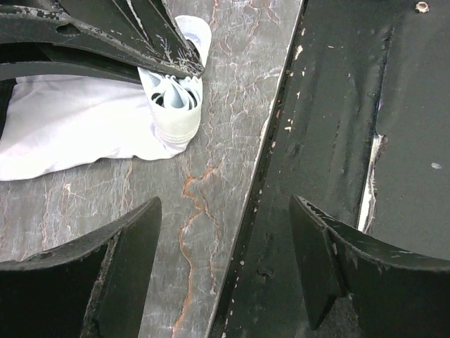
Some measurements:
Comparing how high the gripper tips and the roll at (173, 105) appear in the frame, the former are lower.
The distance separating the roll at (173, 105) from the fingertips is 0.06 m.
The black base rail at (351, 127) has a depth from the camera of 0.17 m.
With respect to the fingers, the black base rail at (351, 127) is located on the right.
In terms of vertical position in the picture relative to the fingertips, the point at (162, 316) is further down.
